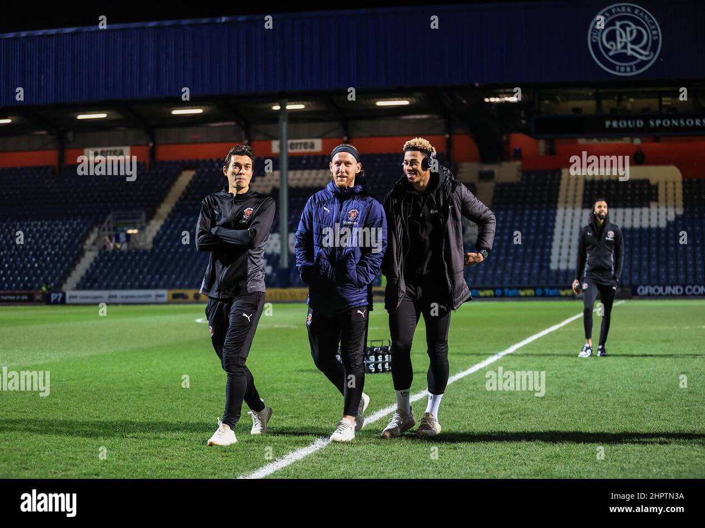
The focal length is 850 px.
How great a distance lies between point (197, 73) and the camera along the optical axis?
3619 cm

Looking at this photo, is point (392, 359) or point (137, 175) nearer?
point (392, 359)

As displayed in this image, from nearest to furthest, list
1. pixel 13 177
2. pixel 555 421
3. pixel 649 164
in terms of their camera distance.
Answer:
1. pixel 555 421
2. pixel 649 164
3. pixel 13 177

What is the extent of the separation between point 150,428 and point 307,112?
39.1 m

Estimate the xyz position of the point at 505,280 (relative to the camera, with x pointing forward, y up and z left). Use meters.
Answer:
(37.16, -0.71, -6.64)

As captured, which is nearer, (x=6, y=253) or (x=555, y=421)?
(x=555, y=421)

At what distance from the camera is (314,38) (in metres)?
35.0

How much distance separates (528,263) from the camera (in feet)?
123

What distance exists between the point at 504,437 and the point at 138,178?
43899mm

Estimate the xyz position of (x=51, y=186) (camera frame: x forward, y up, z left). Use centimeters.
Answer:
(4796, 433, 1691)

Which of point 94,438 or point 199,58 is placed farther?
point 199,58

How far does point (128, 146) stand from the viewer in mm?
49308

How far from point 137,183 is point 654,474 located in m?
44.8

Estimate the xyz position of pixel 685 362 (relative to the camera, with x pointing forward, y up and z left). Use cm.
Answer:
(1149, -132, -448)

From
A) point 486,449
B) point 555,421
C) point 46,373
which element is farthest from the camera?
point 46,373

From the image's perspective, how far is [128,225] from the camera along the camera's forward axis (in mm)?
43934

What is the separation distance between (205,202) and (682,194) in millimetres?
37775

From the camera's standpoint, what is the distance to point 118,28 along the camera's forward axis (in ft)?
121

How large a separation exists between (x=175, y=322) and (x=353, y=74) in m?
16.3

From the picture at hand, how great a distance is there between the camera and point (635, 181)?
41161 millimetres

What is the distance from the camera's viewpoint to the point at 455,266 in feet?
20.4

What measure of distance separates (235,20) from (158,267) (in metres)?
12.2

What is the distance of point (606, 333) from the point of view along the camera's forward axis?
12.6 meters
